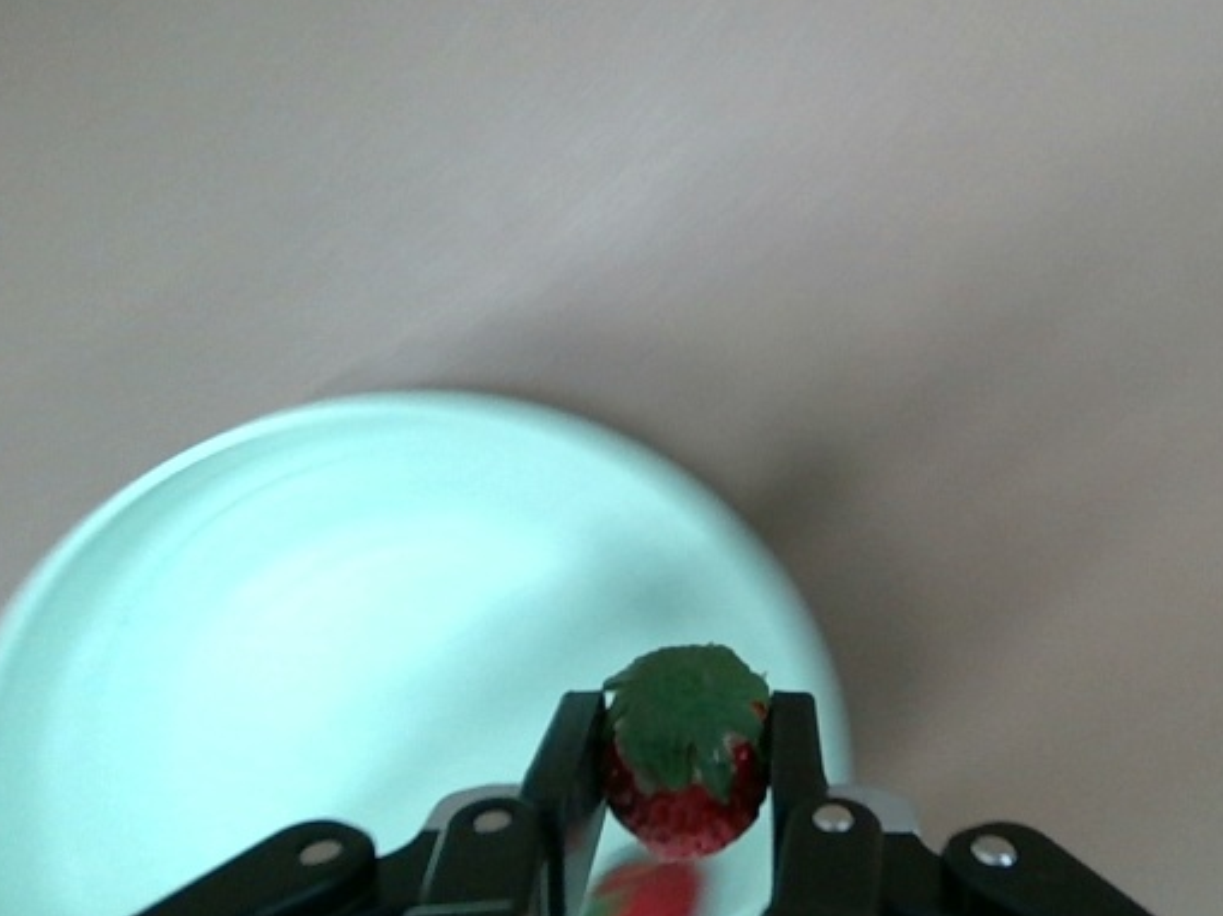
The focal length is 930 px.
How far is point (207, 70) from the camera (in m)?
0.223
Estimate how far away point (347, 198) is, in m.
0.228
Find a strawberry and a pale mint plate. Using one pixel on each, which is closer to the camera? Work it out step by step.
Strawberry: pixel (688, 758), depth ≈ 14.1 cm
Pale mint plate: pixel (303, 623), depth ≈ 23.0 cm
Comparison: 14.1 < 23.0
Answer: strawberry
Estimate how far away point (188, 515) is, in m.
0.217
